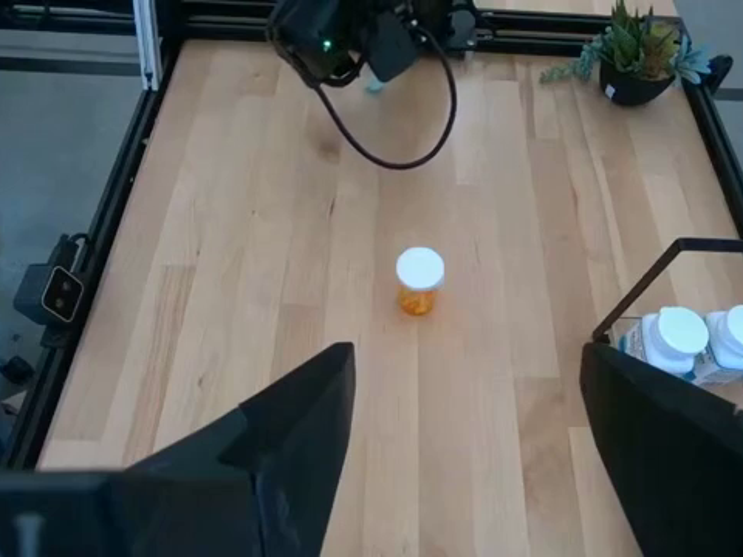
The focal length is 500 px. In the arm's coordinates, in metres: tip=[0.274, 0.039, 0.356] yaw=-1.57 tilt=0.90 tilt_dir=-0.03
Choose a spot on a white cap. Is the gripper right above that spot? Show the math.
White cap: pixel (421, 262)
Spot straight below the gripper: (413, 519)
Gap right in the image ~ 0.004 m
Gap up in the image ~ 0.214 m
Image right, in the arm's axes = (cos(yaw), sin(yaw)) = (cos(-1.57), sin(-1.57)) = (0.001, -1.000)
Image up, in the arm's axes = (-sin(yaw), cos(yaw)) = (1.000, 0.001)
Move = gap right * image right + gap up * image up = 0.004 * (0.001, -1.000) + 0.214 * (1.000, 0.001) = (0.214, -0.004) m
New position = tip + move = (0.274, 0.039) + (0.214, -0.004) = (0.488, 0.035) m
Length of the move = sqrt(0.214**2 + (-0.004)**2) = 0.214 m
Lined up (within 0.02 m)? 0.214 >= 0.02, so no
